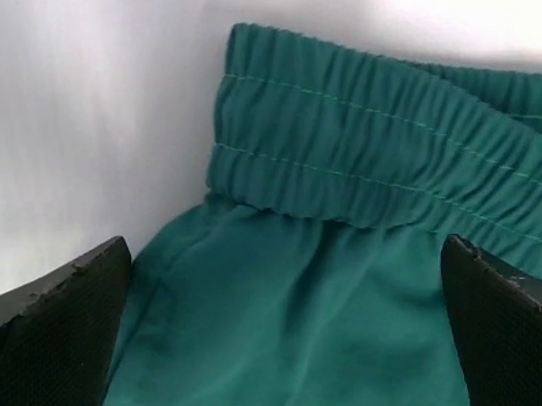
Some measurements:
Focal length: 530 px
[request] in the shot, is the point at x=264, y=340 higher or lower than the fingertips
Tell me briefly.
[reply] The point at x=264, y=340 is lower in the shot.
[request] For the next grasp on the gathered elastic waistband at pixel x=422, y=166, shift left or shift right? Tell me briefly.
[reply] Easy: right.
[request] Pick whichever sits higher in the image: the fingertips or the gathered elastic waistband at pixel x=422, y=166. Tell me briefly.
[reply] The gathered elastic waistband at pixel x=422, y=166 is higher in the image.
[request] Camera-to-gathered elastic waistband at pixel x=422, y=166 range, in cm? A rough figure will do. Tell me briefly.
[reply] I'd say 16 cm.
